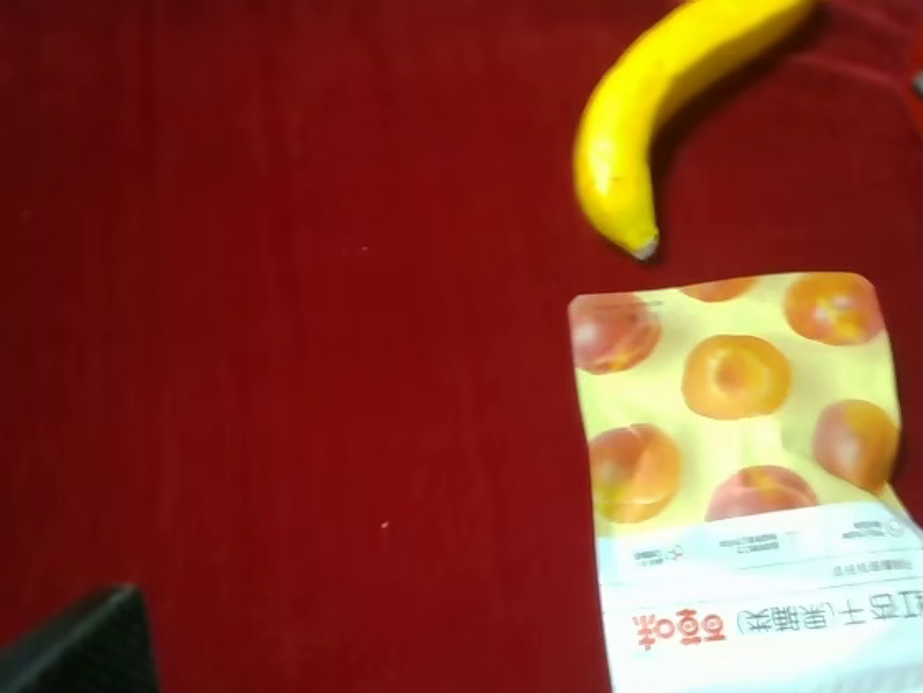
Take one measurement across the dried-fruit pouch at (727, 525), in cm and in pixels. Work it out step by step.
True span ~ 12.2 cm
Opposite edges: (597, 541), (900, 506)
Span in pixels = sqrt((900 - 597)**2 + (541 - 506)**2) = 305 px
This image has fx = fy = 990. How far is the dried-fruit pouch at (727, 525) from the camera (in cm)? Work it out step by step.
Depth = focal length * true span / span in pixels = 990 * 12.2 / 305 = 39.6 cm
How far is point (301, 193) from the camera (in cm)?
48.3
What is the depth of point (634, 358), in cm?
43.4
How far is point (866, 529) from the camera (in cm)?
38.6
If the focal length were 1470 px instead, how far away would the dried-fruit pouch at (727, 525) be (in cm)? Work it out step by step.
Depth = focal length * true span / span in pixels = 1470 * 12.2 / 305 = 58.8 cm
